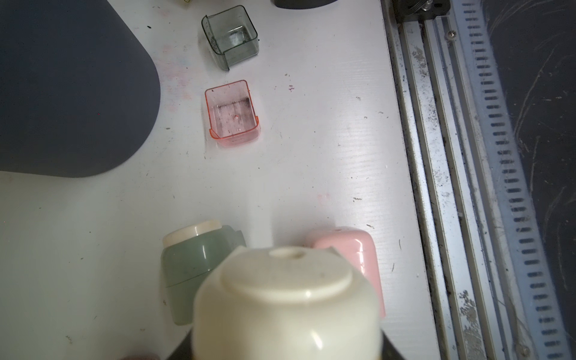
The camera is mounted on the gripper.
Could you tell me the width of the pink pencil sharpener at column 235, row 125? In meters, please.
0.058m

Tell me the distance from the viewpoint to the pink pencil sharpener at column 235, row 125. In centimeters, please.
25.4cm

